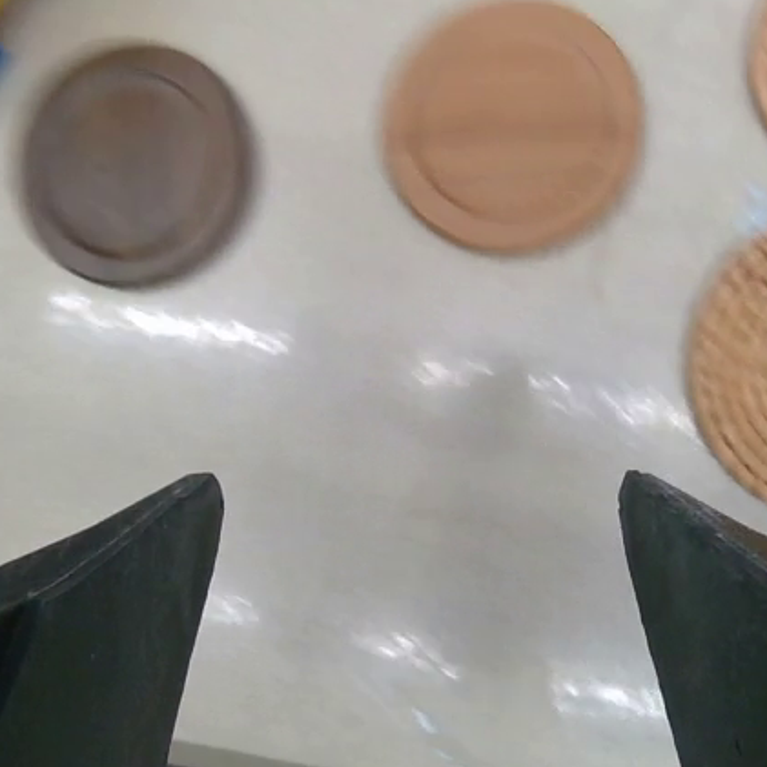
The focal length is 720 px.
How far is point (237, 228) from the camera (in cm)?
26.2
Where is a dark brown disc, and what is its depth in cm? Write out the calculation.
Position in the image: (135, 163)
Endpoints: (136, 44), (136, 286)
Span in the image = 286 - 44 = 242 px
Real span: about 8.9 cm
Distance from the camera = focal length * real span / span in the image = 720 * 8.9 / 242 = 26.5 cm
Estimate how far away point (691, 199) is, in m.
0.249
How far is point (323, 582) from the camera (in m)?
0.260
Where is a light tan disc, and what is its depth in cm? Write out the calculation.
Position in the image: (512, 122)
Endpoints: (427, 225), (600, 28)
Span in the image = sqrt((600 - 427)^2 + (225 - 28)^2) = 262 px
Real span: about 9.1 cm
Distance from the camera = focal length * real span / span in the image = 720 * 9.1 / 262 = 25.0 cm
